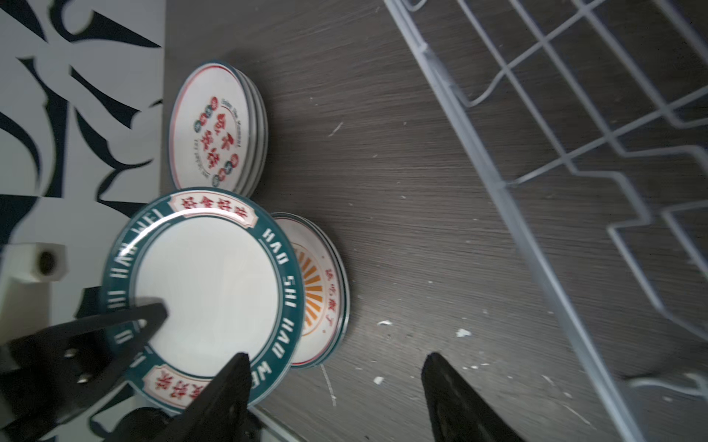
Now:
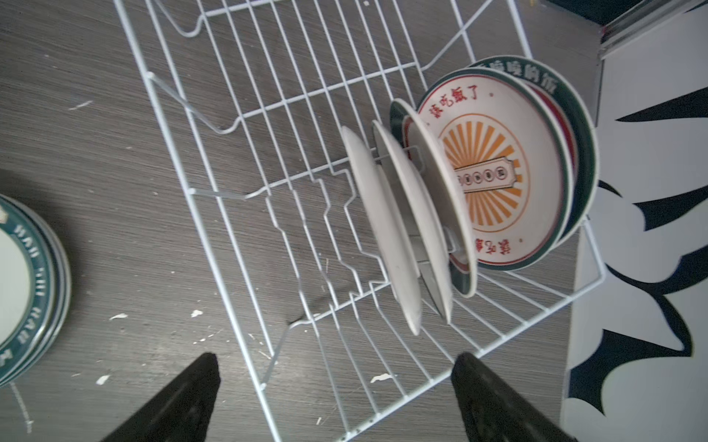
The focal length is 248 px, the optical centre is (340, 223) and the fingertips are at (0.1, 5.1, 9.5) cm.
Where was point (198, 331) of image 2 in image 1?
[468, 355]
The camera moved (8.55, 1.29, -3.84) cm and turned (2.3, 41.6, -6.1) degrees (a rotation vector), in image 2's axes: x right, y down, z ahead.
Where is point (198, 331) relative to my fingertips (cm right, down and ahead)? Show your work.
Match in image 1: (468, 355)
Lens distortion: small
Corrected for the turn = (468, 355) rotated by (-2.3, -41.6, 6.1) degrees = (263, 362)
Disparity in x = 263 - 198 = 65 px
Pixels from centre = 263 - 340 = -77 px
Depth = (focal length * move right - pixels from centre * move ahead) / disparity = (248 * 8.55 - (-77) * (-3.84)) / 65 = (2120.4 - 295.68) / 65 = 1824.72 / 65 = 28.1 cm
Right of the camera ≈ -16.1 cm
Down from the camera ≈ 11.4 cm
Offset = (right, down, depth) - fingertips = (-16.1, 11.4, 28.1) - (0.1, 5.1, 9.5) = (-16.2, 6.3, 18.6) cm
Would the fingertips close on that exact spot? no
